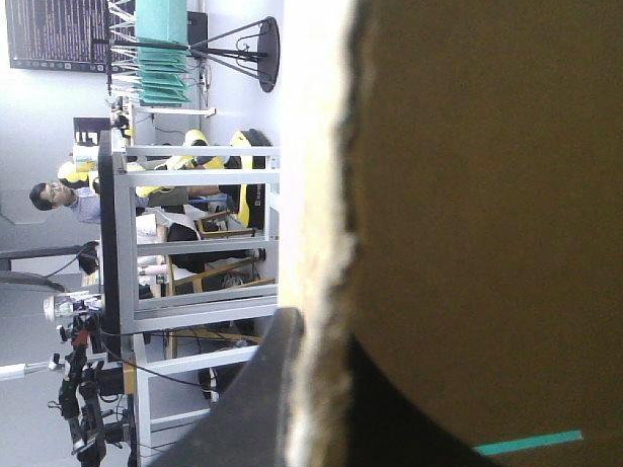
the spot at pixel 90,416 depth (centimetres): 200
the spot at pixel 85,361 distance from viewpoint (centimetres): 195
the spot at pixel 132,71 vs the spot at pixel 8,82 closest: spot at pixel 132,71
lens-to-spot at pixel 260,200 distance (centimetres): 326
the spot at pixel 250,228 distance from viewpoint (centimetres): 339
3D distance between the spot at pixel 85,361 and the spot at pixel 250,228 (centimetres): 160
